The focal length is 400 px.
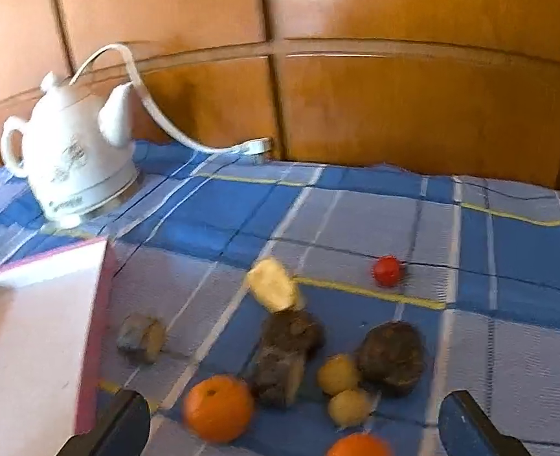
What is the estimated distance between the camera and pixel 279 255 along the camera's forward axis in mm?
372

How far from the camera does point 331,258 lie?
0.360m

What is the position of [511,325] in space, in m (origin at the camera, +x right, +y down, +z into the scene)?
(0.183, 0.072, 0.269)

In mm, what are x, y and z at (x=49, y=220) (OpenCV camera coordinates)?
(-328, -20, 501)

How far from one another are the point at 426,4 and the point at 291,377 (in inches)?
16.17

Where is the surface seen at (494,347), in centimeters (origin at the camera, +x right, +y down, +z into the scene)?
(16.0, 8.5, 25.6)

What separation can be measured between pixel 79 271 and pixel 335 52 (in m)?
0.388

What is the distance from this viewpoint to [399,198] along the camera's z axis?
42.7 centimetres

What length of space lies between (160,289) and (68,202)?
0.221 meters

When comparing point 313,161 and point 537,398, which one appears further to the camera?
point 313,161

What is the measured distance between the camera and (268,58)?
494 mm

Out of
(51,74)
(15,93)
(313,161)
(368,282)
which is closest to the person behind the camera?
(368,282)

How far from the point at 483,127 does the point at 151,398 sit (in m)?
0.459

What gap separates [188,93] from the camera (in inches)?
22.06

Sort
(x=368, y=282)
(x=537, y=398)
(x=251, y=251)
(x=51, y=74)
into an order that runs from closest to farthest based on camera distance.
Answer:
(x=537, y=398)
(x=368, y=282)
(x=251, y=251)
(x=51, y=74)

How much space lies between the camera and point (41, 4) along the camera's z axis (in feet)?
1.760

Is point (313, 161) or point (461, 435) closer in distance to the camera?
point (461, 435)

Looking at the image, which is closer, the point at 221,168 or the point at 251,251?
the point at 251,251

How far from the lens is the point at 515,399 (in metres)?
0.217

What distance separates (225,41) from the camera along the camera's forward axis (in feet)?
1.624

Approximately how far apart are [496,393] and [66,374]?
32.4 cm

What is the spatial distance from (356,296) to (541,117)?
1.084ft

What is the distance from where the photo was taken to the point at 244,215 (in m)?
0.434
